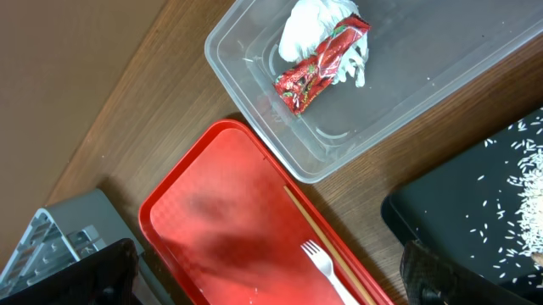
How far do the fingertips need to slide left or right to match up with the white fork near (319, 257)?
Right by 6.8cm.

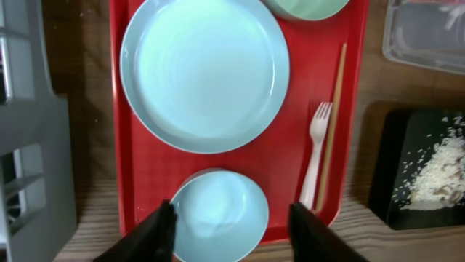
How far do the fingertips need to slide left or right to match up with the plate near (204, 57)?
Left by 3.2cm.

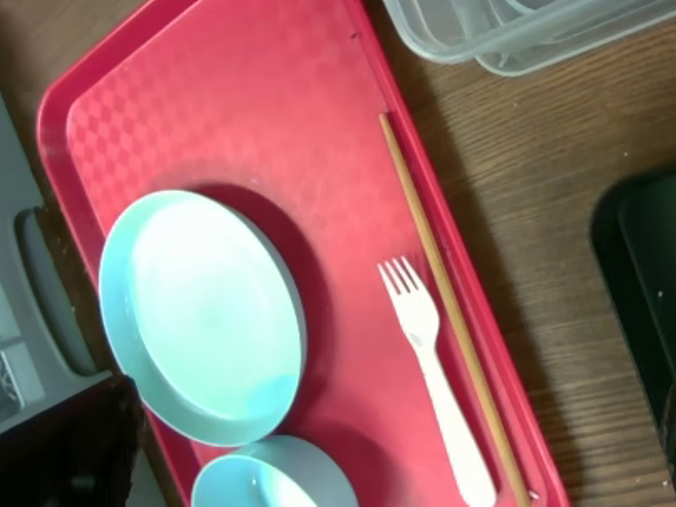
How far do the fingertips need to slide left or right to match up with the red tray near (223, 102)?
Left by 11.9cm.

